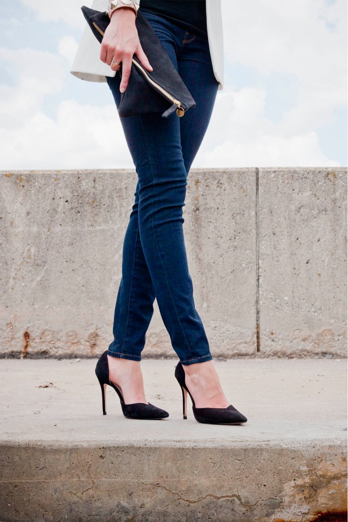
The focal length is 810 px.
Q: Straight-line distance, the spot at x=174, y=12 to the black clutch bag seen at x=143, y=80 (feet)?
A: 0.8
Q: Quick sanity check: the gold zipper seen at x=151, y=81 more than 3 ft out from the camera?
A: yes
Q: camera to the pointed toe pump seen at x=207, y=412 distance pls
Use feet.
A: 6.4
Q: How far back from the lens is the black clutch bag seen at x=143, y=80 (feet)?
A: 6.2
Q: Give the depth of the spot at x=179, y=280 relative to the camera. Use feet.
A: 6.4
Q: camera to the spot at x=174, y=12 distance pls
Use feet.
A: 6.6
